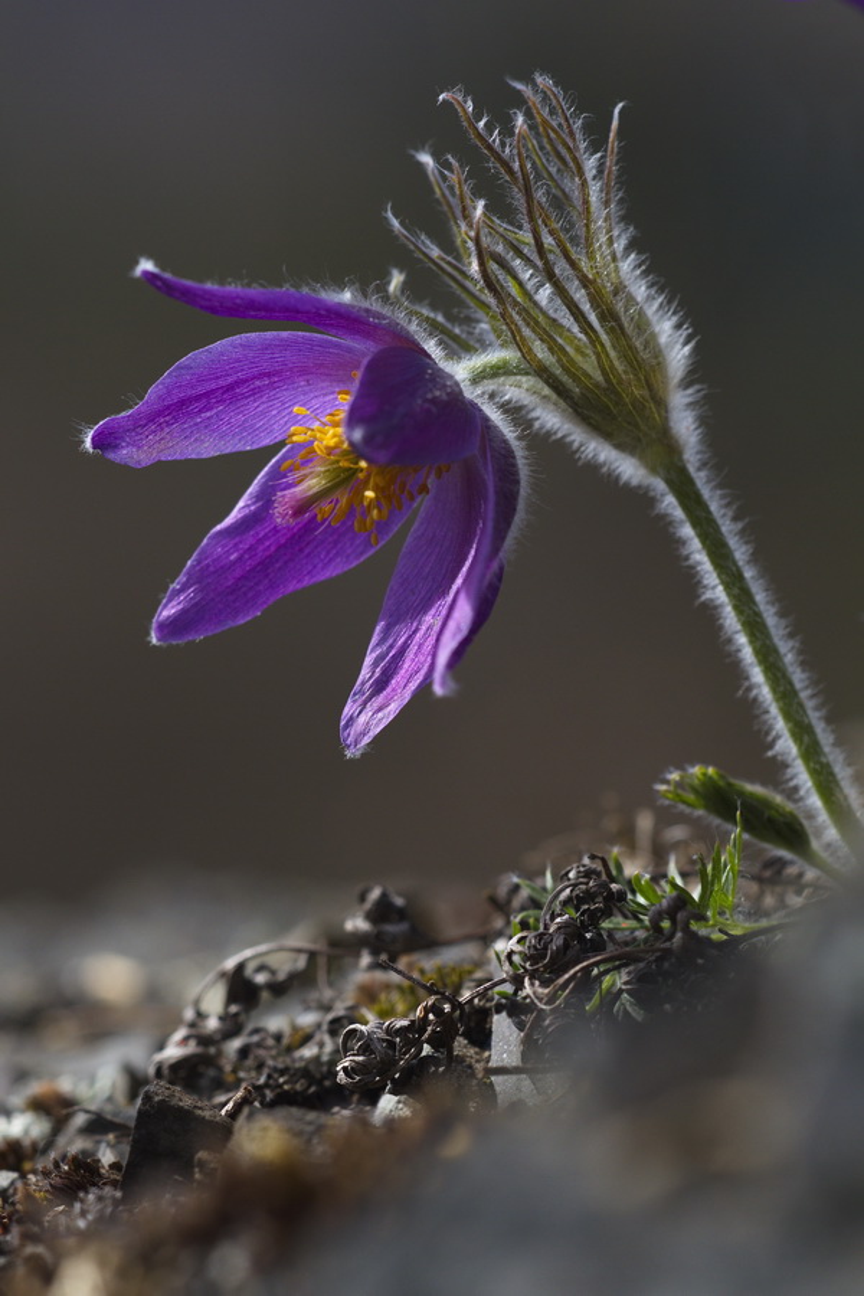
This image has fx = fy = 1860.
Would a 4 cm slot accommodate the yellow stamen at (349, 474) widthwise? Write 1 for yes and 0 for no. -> 1
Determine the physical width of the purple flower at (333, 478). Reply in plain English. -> Edge to edge, the purple flower at (333, 478) spans 5.5 cm.
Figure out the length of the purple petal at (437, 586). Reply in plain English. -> In the real world, the longest dimension of the purple petal at (437, 586) is about 3.7 cm.
